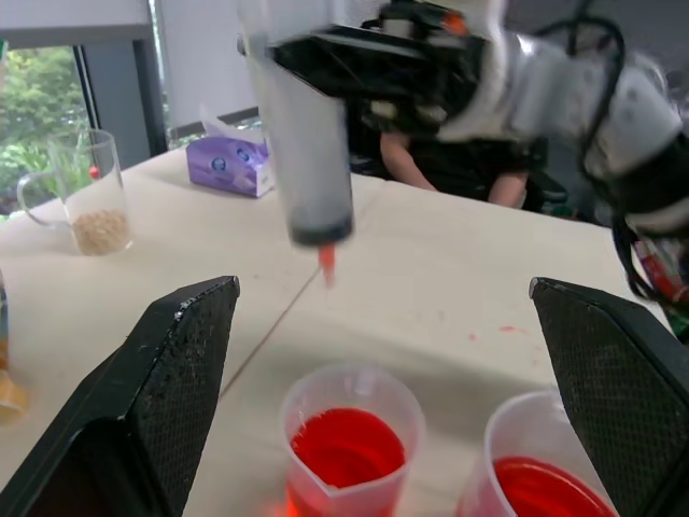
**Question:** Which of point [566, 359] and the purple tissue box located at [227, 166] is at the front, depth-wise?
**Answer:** point [566, 359]

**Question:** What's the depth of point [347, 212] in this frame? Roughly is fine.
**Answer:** 24 cm

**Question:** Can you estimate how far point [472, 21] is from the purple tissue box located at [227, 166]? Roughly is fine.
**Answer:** 46 cm

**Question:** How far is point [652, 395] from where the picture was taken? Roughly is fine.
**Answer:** 6 cm

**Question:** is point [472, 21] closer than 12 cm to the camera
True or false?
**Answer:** false

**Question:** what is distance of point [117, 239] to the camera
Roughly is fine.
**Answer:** 47 cm

